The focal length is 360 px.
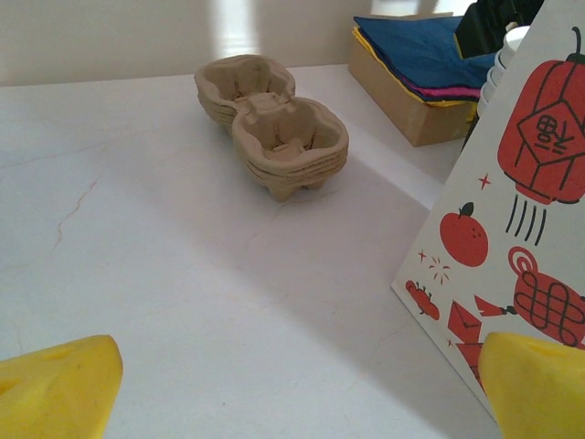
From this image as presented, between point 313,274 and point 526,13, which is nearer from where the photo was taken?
point 313,274

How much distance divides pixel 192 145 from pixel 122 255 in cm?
16.8

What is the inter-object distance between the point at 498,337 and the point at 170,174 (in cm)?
38.1

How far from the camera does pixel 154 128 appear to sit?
46.1 cm

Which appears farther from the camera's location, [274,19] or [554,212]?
[274,19]

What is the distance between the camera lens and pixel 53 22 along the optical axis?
48.8 centimetres

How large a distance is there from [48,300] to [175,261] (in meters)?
0.108

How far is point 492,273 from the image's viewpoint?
0.207m

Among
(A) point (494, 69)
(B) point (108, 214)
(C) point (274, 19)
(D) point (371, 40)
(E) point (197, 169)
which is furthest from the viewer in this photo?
(C) point (274, 19)

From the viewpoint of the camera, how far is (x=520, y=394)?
7.8cm

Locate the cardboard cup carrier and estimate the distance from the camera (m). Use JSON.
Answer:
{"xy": [274, 128], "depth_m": 0.387}

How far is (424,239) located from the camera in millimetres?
257

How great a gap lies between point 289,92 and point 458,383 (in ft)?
1.058

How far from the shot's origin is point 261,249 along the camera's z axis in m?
0.345

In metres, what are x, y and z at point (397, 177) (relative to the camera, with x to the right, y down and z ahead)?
(0.121, -0.048, 0.416)

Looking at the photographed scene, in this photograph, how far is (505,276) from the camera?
0.198 m

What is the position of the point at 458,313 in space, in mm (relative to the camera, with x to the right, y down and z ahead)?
(114, 65, 246)

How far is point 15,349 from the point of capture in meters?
0.275
